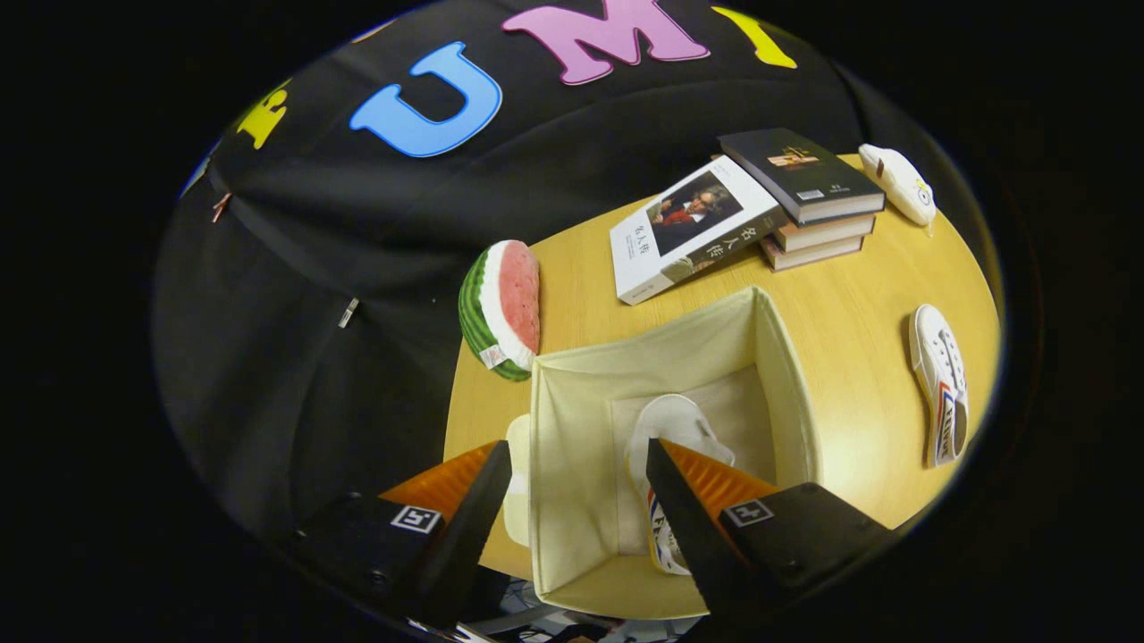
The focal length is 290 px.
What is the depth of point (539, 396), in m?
0.26
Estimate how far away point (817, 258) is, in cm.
30.3
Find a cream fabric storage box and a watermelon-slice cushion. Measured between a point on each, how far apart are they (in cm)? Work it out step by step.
Cream fabric storage box: at (778, 357), depth ≈ 17.6 cm
Watermelon-slice cushion: at (500, 308), depth ≈ 46.1 cm
Gap in the image plane ≈ 27.7 cm
Depth gap = 46.1 − 17.6 = 28.5 cm
Distance = √(gap in the image plane² + depth gap²) = √(27.7² + 28.5²) = 39.7 cm
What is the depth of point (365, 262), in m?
0.69
